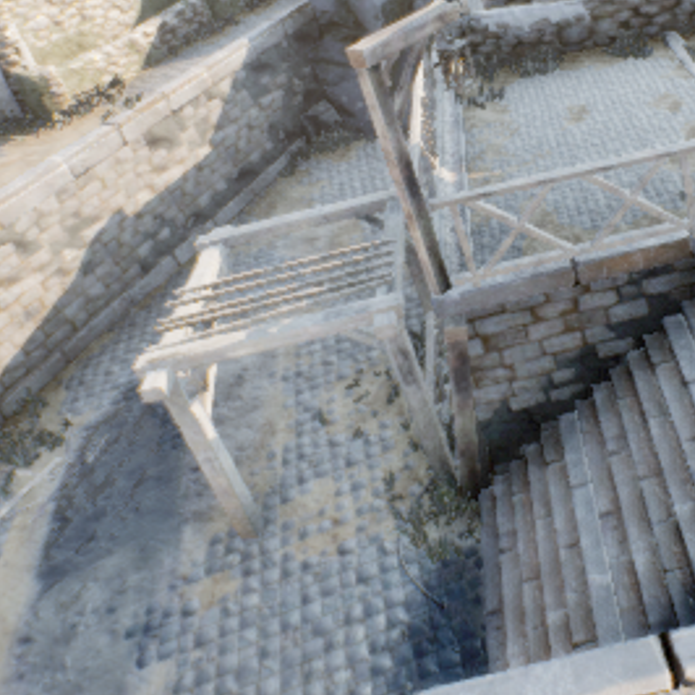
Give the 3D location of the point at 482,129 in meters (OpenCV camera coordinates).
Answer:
(2.09, -3.41, 12.68)

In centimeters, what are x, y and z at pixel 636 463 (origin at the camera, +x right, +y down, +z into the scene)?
(307, 121, 886)

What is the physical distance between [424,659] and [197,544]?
4.00 metres

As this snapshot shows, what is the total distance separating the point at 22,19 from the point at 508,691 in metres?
18.9

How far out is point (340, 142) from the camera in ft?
72.4

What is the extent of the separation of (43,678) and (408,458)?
493 centimetres

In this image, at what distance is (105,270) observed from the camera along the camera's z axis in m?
18.4

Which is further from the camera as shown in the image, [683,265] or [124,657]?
[124,657]

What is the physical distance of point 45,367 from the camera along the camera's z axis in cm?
1754

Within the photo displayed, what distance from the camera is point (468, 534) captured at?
36.8 ft

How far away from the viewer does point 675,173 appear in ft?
32.2

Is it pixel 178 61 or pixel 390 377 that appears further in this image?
pixel 178 61

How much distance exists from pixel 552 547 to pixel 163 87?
1406cm

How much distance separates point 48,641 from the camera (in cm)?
1261

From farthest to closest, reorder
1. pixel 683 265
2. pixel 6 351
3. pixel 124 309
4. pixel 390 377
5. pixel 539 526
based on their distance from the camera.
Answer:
pixel 124 309 → pixel 6 351 → pixel 390 377 → pixel 539 526 → pixel 683 265

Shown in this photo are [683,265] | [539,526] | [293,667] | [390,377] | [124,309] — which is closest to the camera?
[683,265]

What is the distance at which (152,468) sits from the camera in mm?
14536

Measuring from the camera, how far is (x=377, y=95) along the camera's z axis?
809 cm

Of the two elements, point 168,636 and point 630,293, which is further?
point 168,636

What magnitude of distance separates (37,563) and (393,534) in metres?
5.25

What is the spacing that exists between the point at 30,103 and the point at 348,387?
10712 mm

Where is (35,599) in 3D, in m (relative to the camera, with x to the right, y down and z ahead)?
(-3.89, 3.09, 13.28)

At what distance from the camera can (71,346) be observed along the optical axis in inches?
706
